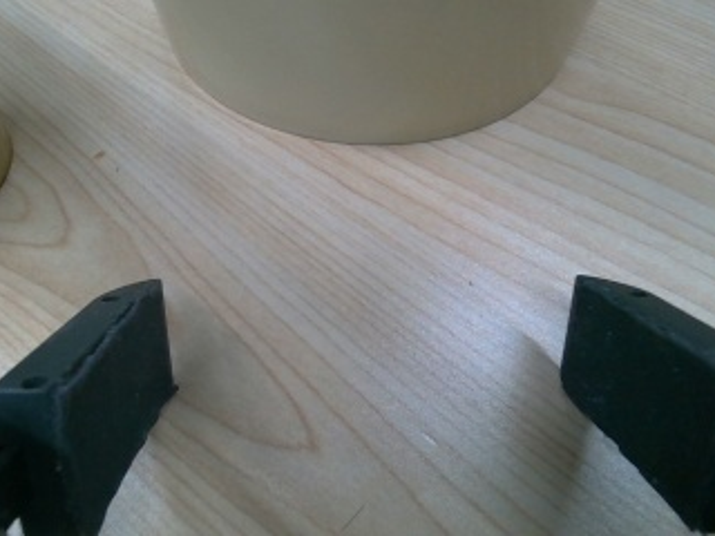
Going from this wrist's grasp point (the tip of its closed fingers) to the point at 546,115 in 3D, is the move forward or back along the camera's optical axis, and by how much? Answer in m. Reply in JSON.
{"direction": "forward", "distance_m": 0.029}

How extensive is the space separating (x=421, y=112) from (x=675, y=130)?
0.07 meters

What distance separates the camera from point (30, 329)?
0.10 metres

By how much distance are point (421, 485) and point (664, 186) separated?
0.328 ft

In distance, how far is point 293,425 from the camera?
0.10 metres

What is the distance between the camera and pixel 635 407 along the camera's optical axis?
72mm

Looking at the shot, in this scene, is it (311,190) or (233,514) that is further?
(311,190)

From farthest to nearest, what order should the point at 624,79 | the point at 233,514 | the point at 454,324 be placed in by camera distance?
1. the point at 624,79
2. the point at 454,324
3. the point at 233,514

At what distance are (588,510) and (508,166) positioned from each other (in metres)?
0.08

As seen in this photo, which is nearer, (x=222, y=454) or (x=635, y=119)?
(x=222, y=454)

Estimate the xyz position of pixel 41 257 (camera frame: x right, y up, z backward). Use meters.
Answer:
(-0.075, 0.002, -0.110)

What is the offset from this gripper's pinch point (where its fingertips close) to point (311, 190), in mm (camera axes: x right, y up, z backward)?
(-13, 26, -11)

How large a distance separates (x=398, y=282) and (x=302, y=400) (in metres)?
0.04

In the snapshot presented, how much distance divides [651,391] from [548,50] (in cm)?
9.6

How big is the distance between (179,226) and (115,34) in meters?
0.08

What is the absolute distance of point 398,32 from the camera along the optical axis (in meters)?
0.10

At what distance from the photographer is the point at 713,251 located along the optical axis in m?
0.12

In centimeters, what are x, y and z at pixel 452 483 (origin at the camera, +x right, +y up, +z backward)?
(1.8, -4.1, -9.3)

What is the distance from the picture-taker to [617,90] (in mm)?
148

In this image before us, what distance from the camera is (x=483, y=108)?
0.13 metres

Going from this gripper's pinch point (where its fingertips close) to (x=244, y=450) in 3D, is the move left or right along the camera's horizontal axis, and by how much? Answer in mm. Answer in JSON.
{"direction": "left", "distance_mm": 23}

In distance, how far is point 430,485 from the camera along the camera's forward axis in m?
0.09

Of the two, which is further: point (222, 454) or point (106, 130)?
point (106, 130)

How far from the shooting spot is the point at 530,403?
10.1 centimetres

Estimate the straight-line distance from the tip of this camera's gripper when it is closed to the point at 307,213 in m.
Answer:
0.03

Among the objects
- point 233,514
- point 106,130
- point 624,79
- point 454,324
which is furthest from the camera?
point 624,79

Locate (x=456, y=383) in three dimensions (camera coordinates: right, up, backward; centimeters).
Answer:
(2.0, -2.4, -10.2)
